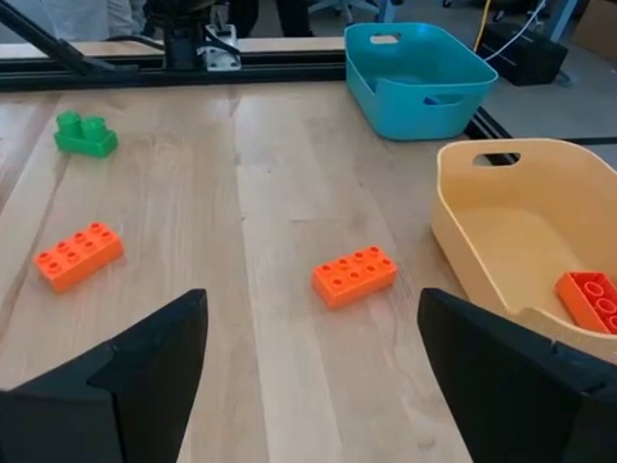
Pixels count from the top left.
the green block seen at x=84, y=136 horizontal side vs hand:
left
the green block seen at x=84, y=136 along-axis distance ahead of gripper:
0.37 m
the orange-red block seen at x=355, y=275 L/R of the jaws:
right
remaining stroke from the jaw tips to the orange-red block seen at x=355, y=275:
0.20 m
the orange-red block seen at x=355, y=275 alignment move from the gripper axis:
0.05 m right, then 0.09 m down
